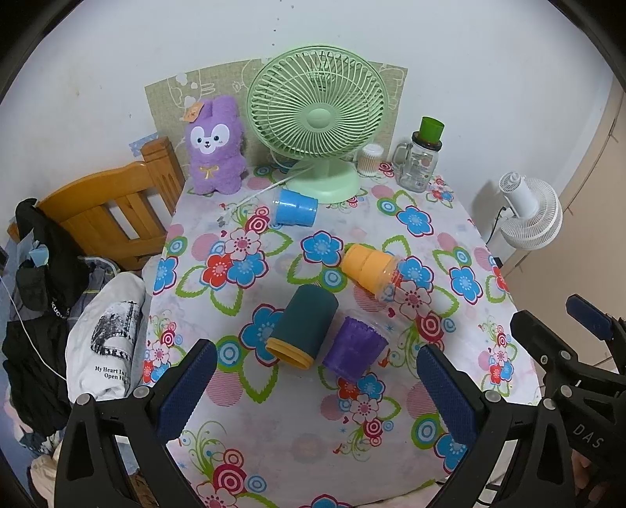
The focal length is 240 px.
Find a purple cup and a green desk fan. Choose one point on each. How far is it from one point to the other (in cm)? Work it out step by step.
Purple cup: at (357, 346), depth ≈ 28.3 cm
Green desk fan: at (318, 101), depth ≈ 27.6 cm
Offset in the image plane ≈ 33.6 cm
Depth offset = 28.3 - 27.6 = 0.7 cm
Straight-line distance = sqrt(offset in the image plane^2 + depth offset^2) = sqrt(33.6^2 + 0.7^2) = 33.6 cm
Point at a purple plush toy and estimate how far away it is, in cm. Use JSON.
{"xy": [214, 136], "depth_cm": 41.2}
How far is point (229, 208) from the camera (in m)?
0.487
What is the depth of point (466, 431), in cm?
5.9
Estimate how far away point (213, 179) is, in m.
0.471
